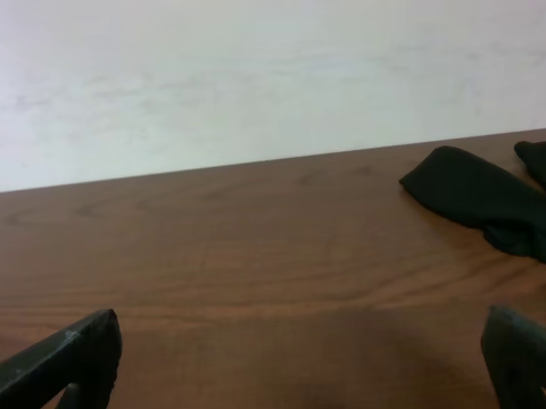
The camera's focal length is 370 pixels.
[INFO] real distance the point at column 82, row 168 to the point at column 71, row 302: 0.323 metres
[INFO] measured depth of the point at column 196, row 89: 0.559 metres
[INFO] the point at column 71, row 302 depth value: 0.383 metres
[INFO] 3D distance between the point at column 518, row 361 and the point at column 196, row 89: 0.551 metres
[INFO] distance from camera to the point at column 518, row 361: 0.077 metres
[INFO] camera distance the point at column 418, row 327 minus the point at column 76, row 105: -0.296 metres
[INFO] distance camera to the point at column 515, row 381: 0.079 metres
